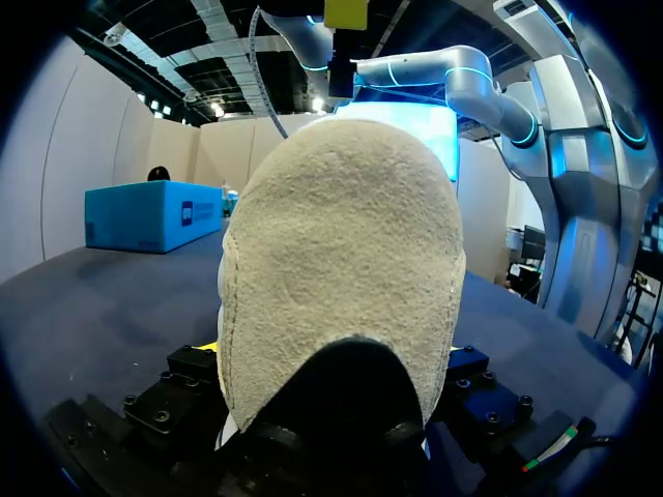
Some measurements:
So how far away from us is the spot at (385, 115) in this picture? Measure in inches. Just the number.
59.8
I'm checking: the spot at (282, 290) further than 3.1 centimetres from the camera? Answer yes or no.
Yes
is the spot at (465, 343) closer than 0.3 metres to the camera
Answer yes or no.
Yes
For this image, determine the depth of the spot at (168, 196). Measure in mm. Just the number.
327
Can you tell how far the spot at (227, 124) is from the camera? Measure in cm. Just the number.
215.2
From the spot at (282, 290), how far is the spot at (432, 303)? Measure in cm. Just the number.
4.2
